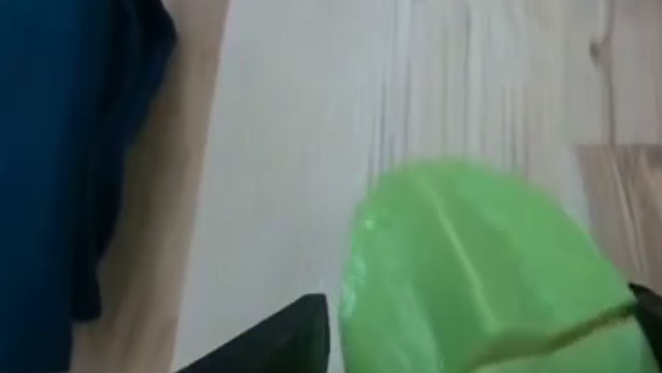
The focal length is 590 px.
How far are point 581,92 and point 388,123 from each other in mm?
45

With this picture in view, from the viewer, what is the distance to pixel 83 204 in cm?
13.2

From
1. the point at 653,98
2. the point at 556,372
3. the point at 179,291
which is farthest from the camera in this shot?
the point at 179,291

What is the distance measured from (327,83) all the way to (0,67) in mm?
79

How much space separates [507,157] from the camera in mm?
128

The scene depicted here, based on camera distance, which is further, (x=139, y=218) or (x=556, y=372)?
(x=139, y=218)

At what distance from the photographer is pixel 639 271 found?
0.366 feet

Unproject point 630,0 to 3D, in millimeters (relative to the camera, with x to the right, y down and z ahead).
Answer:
(70, -44, 129)

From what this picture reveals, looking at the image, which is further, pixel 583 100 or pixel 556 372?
pixel 583 100

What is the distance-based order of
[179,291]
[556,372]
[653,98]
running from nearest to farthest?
[556,372] < [653,98] < [179,291]

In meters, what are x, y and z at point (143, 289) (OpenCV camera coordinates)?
(-0.044, 0.025, 0.146)

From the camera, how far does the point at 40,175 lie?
0.133m

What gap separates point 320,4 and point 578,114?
72 millimetres

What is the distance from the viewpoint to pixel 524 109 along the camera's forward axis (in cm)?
13.0

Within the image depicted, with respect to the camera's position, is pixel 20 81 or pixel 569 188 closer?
pixel 569 188

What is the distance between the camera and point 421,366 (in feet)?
0.299

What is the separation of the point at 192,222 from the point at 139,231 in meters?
0.014

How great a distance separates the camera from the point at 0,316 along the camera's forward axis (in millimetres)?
125

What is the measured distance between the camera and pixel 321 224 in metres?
0.137

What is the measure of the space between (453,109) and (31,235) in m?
0.094

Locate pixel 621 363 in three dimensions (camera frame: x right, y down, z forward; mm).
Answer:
(44, 27, 82)

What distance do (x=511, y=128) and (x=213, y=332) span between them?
82 millimetres

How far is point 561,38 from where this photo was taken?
0.132 m
